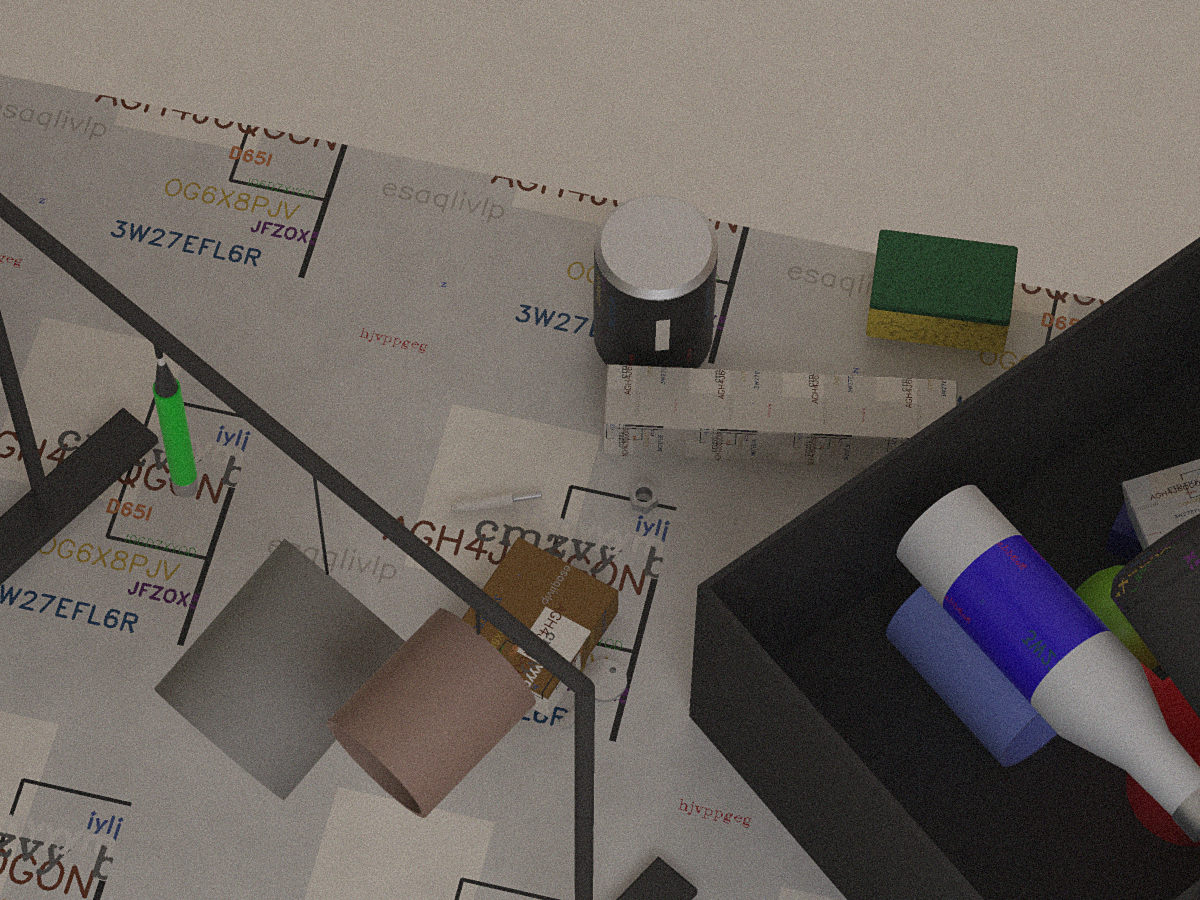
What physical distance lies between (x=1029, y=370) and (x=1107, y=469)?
0.17m

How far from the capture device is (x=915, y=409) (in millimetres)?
2184

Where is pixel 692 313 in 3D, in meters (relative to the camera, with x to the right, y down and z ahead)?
(0.055, -0.082, 2.170)

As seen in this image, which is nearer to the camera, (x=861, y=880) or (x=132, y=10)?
(x=861, y=880)

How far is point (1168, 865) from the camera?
2080 mm

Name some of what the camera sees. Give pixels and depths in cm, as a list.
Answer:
- key (603,683): 213.4 cm
- can (654,284): 214.3 cm

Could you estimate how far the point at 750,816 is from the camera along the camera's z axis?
6.880ft

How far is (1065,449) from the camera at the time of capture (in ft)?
7.22

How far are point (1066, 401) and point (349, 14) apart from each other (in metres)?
1.26

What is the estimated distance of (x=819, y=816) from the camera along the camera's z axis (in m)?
2.03

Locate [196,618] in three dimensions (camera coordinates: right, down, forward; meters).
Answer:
(-0.240, 0.100, 2.157)

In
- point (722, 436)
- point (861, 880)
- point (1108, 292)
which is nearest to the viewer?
point (861, 880)

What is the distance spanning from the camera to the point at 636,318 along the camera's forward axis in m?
2.16

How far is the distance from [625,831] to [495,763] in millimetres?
87

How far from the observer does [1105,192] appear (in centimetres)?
314.5

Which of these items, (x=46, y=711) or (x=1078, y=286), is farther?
(x=1078, y=286)

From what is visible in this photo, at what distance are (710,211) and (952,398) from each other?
0.97 metres

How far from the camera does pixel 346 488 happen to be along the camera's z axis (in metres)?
1.76
